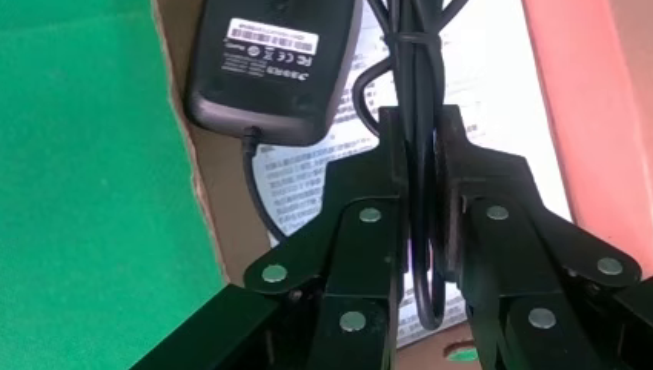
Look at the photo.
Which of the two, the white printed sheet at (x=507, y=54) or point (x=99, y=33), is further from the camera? The white printed sheet at (x=507, y=54).
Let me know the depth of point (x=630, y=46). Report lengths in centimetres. 27.1 centimetres.
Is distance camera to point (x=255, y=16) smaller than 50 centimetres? Yes.
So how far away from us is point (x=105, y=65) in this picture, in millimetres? 272 millimetres.
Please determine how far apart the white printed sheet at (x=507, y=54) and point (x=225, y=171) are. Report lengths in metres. 0.147 metres.
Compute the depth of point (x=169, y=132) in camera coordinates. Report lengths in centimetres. 28.1 centimetres.
